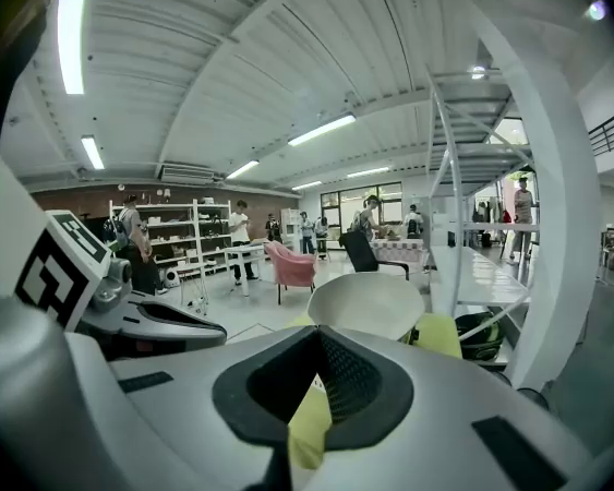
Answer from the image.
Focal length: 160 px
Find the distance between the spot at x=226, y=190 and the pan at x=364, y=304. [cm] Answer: 548
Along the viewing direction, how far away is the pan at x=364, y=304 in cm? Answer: 49
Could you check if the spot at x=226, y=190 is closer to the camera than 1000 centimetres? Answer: yes
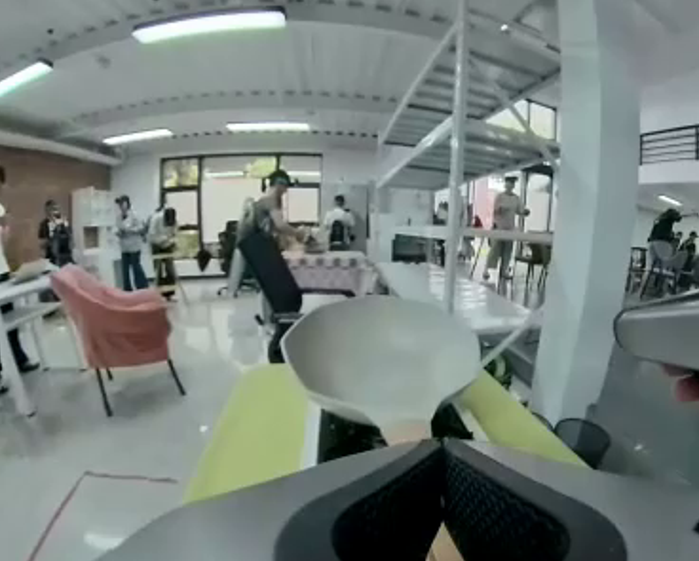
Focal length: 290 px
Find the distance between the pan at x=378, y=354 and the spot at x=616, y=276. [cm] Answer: 96
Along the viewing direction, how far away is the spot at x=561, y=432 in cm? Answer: 86
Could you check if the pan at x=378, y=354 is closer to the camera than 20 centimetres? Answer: no
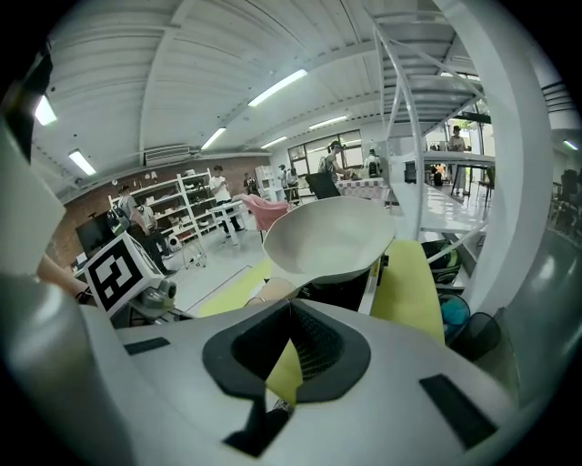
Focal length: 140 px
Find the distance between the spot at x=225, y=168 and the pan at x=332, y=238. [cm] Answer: 553
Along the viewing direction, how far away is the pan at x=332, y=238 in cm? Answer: 41
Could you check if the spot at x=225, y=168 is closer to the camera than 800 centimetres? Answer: yes
